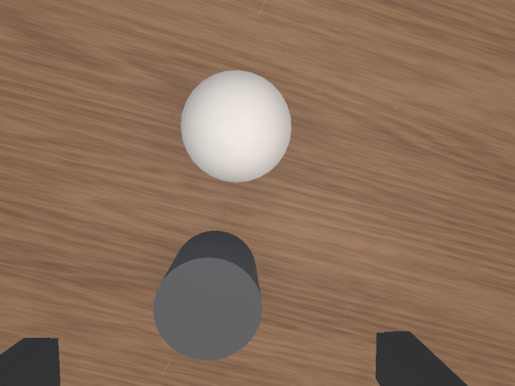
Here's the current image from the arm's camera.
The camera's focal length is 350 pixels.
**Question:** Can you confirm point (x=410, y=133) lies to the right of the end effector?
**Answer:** Yes

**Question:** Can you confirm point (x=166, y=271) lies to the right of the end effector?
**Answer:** No

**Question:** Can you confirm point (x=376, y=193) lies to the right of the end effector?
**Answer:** Yes

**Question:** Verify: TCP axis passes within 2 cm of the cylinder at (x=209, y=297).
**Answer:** Yes

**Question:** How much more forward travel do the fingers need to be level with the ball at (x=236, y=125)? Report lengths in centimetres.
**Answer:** 3.1 cm

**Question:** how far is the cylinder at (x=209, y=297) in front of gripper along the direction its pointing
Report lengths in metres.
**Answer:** 0.037 m

